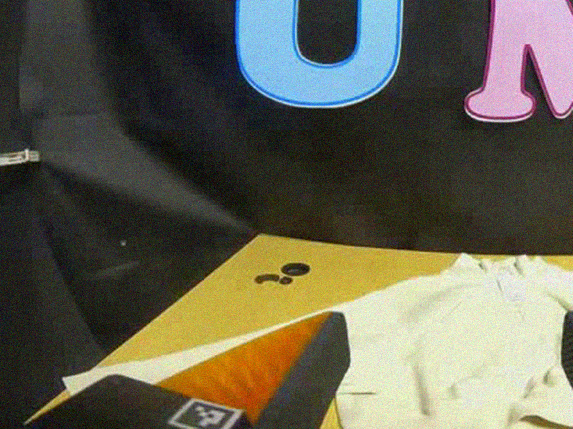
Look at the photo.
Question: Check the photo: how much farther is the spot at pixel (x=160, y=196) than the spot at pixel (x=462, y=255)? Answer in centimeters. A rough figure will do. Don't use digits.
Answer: Sixteen centimetres.

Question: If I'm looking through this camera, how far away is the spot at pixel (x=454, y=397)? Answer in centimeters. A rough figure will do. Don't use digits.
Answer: Forty-four centimetres.

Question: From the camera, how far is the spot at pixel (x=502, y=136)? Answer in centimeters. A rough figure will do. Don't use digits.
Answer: Sixty-three centimetres.

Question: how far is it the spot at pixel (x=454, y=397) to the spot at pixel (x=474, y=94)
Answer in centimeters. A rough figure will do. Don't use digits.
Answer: Fifty-one centimetres.

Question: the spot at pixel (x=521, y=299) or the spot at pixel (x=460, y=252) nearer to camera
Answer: The spot at pixel (x=521, y=299).

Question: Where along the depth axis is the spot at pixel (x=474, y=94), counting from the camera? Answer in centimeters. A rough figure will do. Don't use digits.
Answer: Sixty-one centimetres.

